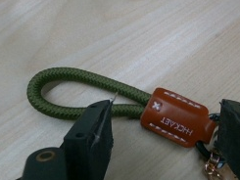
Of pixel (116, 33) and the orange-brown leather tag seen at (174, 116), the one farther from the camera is pixel (116, 33).
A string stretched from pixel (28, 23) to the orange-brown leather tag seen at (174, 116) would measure 10.5 centimetres.
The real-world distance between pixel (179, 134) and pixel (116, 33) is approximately 7.3 centimetres.
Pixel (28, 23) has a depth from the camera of 14.0 centimetres.
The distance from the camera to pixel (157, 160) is 11.3 centimetres.
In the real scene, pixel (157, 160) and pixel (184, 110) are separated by 3.2 centimetres, point to point.
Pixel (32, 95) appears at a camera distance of 11.7 centimetres.
